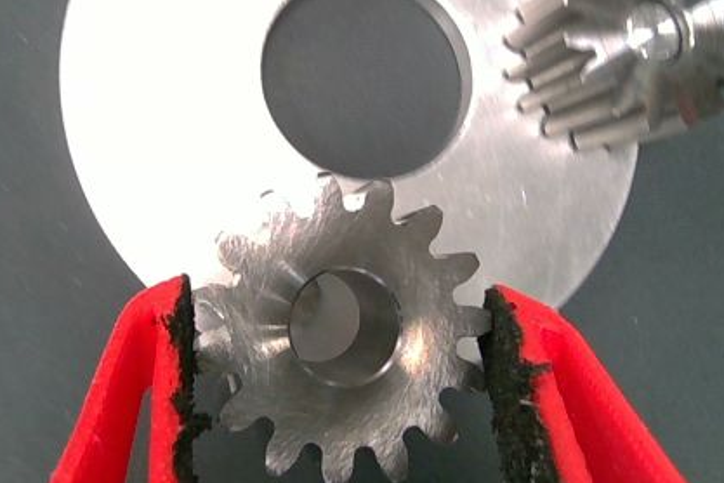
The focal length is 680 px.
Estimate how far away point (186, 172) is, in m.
0.144
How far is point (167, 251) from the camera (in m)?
0.141
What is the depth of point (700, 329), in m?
0.162
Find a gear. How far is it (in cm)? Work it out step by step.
Pixel: (349, 400)
Edge pixels: (203, 356), (478, 307)
Size in the image = sqrt((478 - 203)^2 + (356 - 307)^2) = 279 px
Real size ≈ 3.8 cm
Depth = focal length * real size / size in the image = 680 * 3.8 / 279 = 9.3 cm
